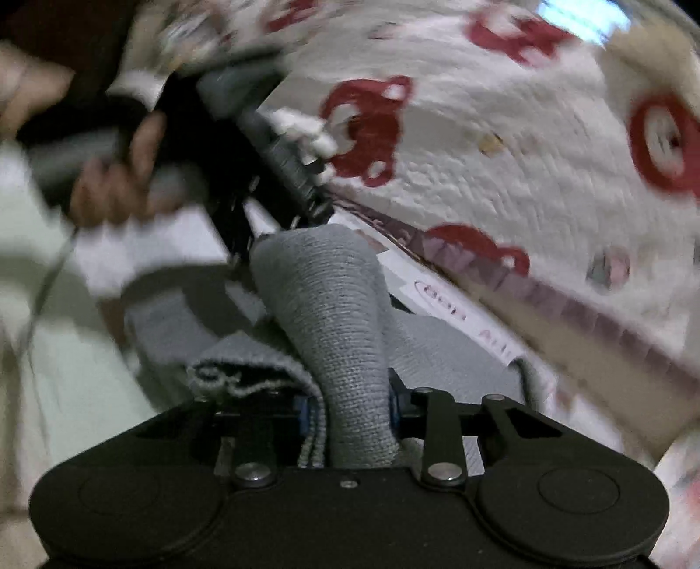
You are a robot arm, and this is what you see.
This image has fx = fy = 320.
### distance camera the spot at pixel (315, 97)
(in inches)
around 24.5 in

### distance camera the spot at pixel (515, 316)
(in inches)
around 20.6 in

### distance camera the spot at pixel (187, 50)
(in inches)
around 23.1 in

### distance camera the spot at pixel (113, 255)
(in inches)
around 12.5 in

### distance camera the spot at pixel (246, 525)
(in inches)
around 1.7 in

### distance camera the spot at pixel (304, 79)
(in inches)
around 24.5 in

